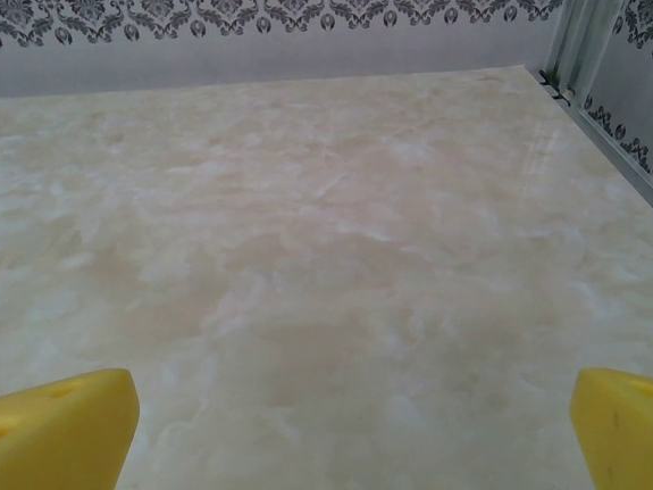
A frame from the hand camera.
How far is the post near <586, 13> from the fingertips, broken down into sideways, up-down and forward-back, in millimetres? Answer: 211 mm to the right, 69 mm up, 371 mm forward
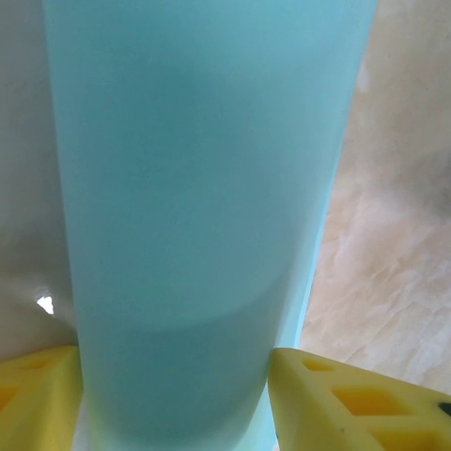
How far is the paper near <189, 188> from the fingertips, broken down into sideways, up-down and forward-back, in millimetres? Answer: 2 mm to the right, 51 mm up, 11 mm back
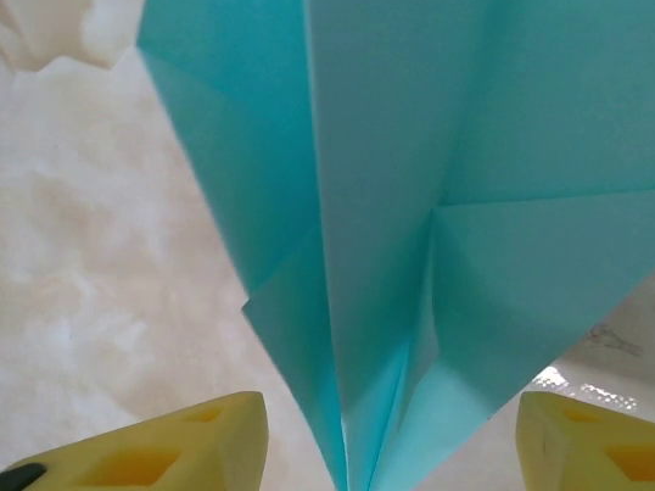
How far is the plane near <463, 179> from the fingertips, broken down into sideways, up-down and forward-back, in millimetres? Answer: 14 mm to the right, 41 mm up, 19 mm forward
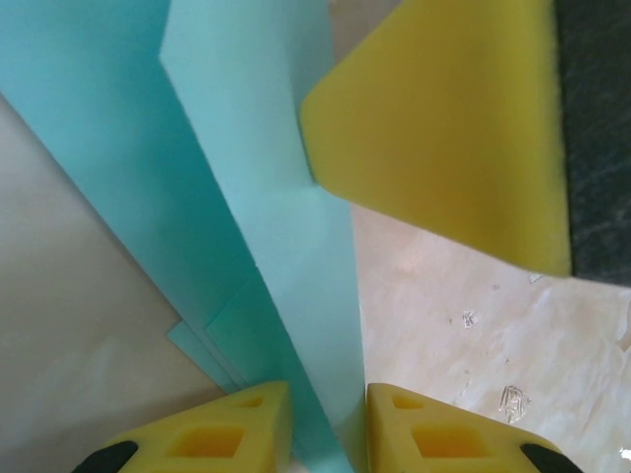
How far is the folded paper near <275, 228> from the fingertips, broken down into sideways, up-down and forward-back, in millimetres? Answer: 8 mm to the left, 47 mm up, 10 mm back
